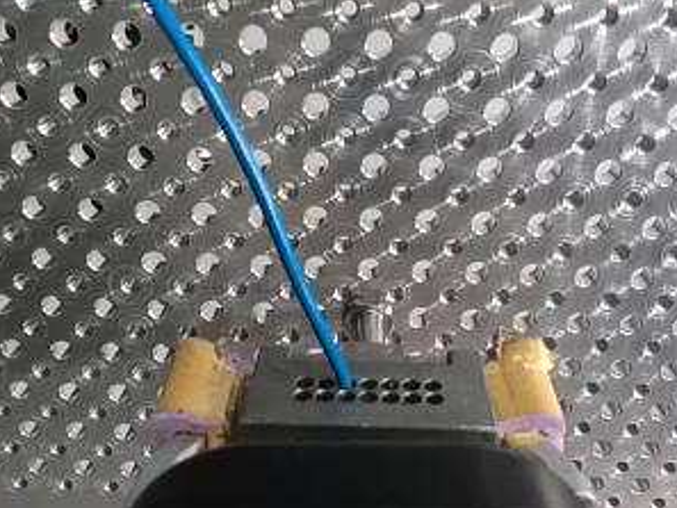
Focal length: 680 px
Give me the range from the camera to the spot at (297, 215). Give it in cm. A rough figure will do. 25 centimetres
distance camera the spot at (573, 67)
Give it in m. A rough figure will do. 0.22 metres
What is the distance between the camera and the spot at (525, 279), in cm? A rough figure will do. 26 centimetres
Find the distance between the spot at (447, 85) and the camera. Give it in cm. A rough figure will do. 23 centimetres
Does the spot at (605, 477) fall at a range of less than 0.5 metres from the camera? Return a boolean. true
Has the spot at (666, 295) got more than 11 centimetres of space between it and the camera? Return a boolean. true
